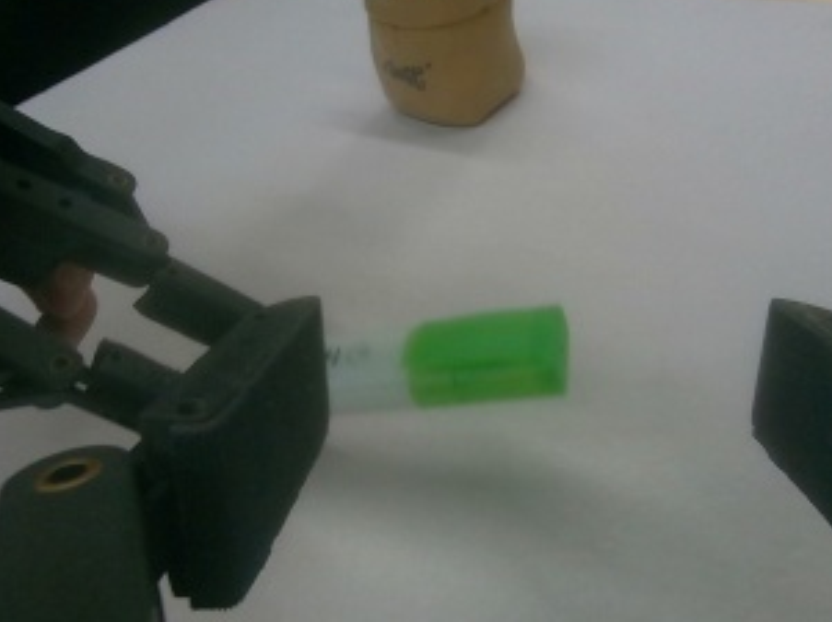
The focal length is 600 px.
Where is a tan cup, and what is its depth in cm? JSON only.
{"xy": [438, 31], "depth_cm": 29.5}
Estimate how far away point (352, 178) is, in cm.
32.2
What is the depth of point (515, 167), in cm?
30.2
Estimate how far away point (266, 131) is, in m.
0.38
